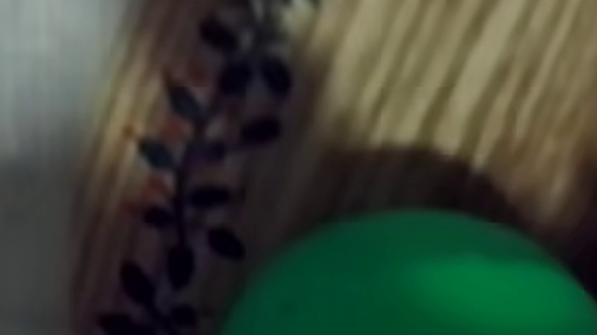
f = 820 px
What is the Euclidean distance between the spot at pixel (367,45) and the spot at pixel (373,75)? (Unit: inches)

0.2 inches

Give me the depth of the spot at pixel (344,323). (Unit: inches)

5.2 inches

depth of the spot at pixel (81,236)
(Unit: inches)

6.7 inches

